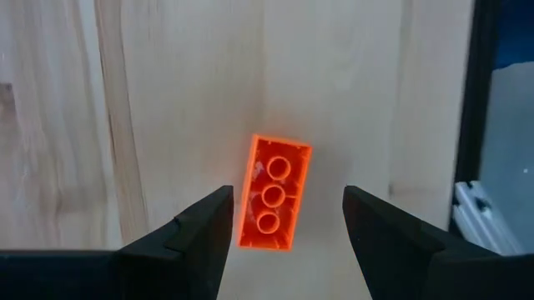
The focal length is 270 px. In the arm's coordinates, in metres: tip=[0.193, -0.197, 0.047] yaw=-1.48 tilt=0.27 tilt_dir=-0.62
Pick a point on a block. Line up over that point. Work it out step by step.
Block: at (274, 193)
Spot straight below the gripper: (274, 176)
Error right in the picture: about 0.000 m
Error up in the picture: about -0.011 m
Picture right, in the arm's axes = (cos(yaw), sin(yaw)) = (cos(-1.48), sin(-1.48)) = (0.091, -0.996)
Picture up, in the arm's axes = (-sin(yaw), cos(yaw)) = (0.996, 0.091)
Move = error right * picture right + error up * picture up = 0.000 * (0.091, -0.996) + (-0.011) * (0.996, 0.091) = (-0.011, -0.001) m
Target = tip + move = (0.193, -0.197) + (-0.011, -0.001) = (0.182, -0.198) m
Distance to move = sqrt((-0.011)^2 + (-0.001)^2) = 0.011 m
Lined up to begin with (within 0.02 m)? 0.011 < 0.02, so yes
